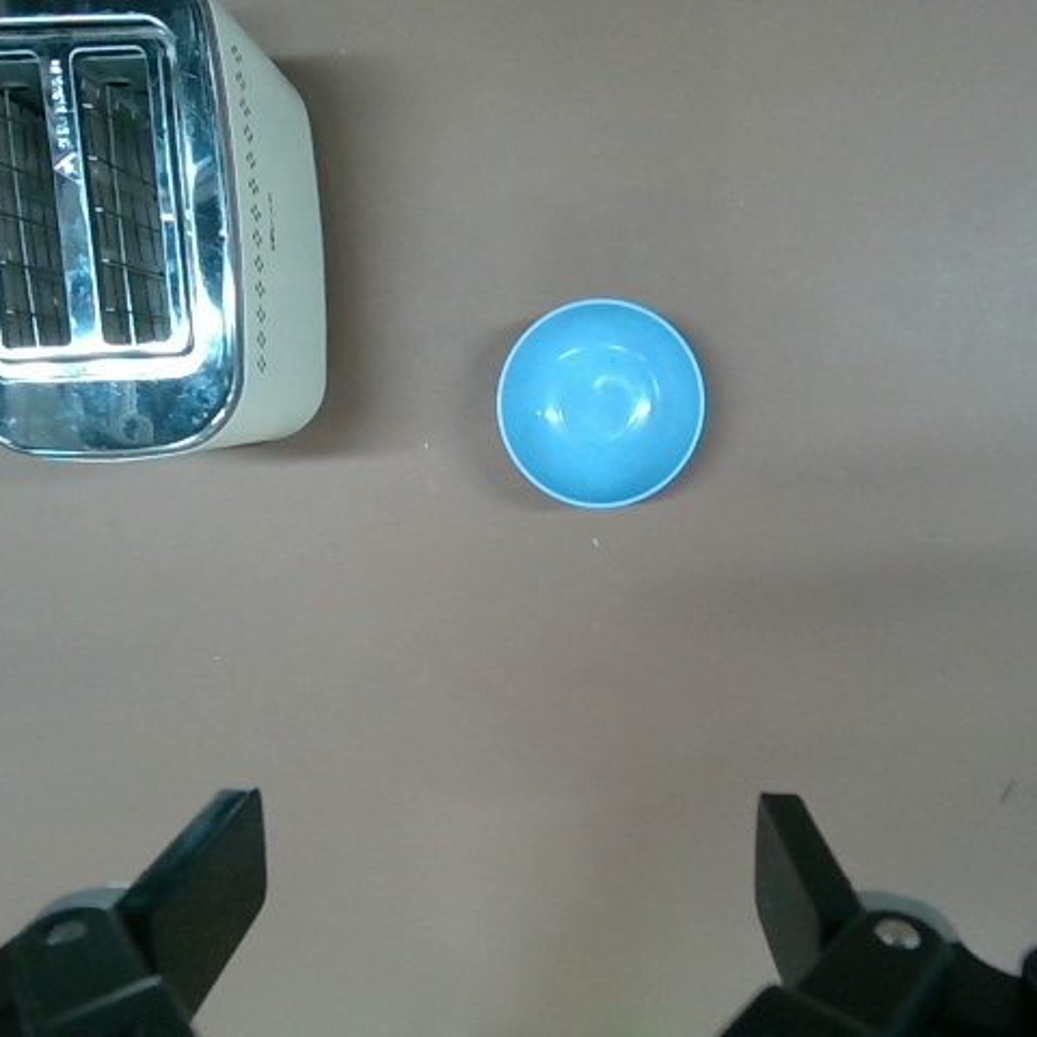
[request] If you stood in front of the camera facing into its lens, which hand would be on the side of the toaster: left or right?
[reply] right
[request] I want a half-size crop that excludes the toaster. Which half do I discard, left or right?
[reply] left
